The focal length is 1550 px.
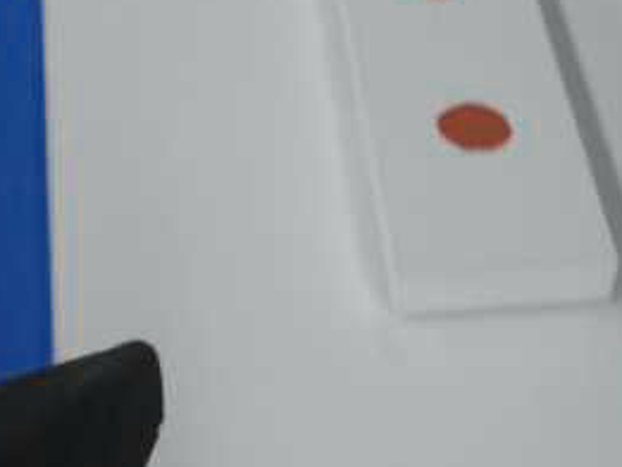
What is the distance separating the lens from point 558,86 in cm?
41.1

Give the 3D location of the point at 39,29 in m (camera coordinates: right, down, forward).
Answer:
(-0.077, -0.058, 0.450)

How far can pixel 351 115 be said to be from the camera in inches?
16.71

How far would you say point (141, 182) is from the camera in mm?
406

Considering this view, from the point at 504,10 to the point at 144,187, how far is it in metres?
0.112

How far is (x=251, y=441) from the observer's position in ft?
1.155

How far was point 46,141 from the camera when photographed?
42.0 cm

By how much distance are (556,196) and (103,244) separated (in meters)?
0.114

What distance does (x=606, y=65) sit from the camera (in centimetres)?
44.0

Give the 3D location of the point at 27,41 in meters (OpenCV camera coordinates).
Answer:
(-0.080, -0.054, 0.446)

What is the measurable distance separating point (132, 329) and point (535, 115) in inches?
4.66

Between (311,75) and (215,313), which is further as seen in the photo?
(311,75)

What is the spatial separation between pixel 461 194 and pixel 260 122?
6.7 cm

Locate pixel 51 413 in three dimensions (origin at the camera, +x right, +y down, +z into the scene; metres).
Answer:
(-0.021, 0.014, 0.124)

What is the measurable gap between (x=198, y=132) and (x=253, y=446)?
10.2 cm

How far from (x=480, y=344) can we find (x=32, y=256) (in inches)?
4.51

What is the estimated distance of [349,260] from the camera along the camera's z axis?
15.32 inches

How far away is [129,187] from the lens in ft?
1.328

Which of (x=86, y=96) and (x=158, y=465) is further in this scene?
(x=86, y=96)

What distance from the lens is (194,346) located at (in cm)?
37.0
